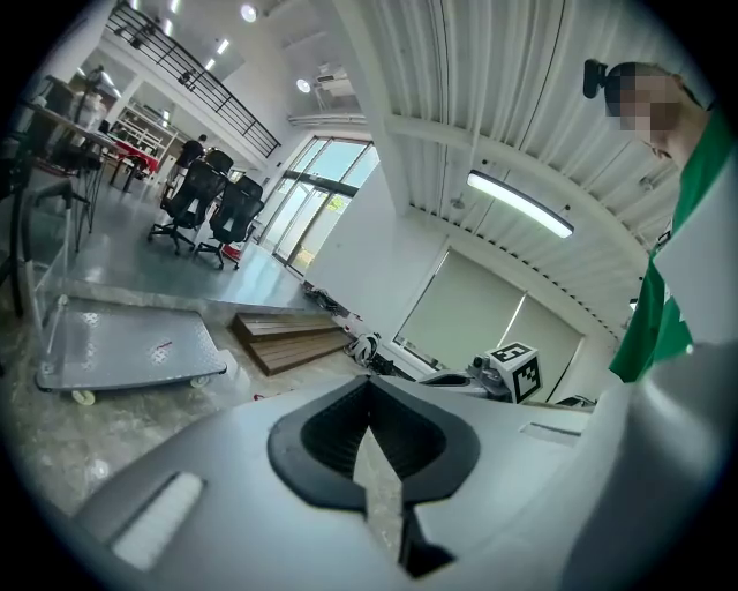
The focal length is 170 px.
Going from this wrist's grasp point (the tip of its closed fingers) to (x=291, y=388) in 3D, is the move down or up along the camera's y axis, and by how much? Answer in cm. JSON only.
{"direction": "down", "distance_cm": 76.3}

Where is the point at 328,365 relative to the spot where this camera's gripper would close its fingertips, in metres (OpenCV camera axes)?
(-0.475, 0.826, 1.909)

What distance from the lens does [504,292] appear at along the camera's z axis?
9.141ft

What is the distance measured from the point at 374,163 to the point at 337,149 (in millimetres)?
1622

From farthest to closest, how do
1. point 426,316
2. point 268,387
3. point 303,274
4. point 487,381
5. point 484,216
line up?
point 303,274 → point 426,316 → point 484,216 → point 268,387 → point 487,381

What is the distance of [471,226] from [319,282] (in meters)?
3.13

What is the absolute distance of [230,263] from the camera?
2155 millimetres

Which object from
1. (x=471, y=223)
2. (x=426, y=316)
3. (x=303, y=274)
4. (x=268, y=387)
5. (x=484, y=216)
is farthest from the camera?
(x=303, y=274)

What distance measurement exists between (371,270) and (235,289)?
7.683 feet

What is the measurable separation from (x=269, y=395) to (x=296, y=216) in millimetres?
4800

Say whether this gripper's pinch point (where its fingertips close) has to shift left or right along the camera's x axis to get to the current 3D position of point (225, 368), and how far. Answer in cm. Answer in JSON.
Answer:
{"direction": "left", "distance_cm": 89.1}

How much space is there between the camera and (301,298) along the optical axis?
2.87 meters

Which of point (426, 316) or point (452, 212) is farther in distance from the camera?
point (426, 316)

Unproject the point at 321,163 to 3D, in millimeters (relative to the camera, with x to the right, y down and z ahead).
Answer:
(-1422, -4075, 4689)

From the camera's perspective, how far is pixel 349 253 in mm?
3577

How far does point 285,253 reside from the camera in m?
4.61

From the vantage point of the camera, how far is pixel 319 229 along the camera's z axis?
4.31 metres

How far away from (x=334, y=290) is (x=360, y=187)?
8.884 ft

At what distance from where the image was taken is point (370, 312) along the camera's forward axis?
3.31 meters

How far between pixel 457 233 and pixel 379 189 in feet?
6.29

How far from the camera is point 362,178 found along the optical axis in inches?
162.10

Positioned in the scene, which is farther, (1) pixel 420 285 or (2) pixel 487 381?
(1) pixel 420 285

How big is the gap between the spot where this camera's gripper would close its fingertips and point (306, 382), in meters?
1.71

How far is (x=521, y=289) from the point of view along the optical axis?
2651 millimetres

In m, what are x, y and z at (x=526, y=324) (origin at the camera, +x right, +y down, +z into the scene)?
(2.989, 0.597, 2.590)

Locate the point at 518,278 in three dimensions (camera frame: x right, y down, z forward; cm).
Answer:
(279.1, -26.3, 263.7)
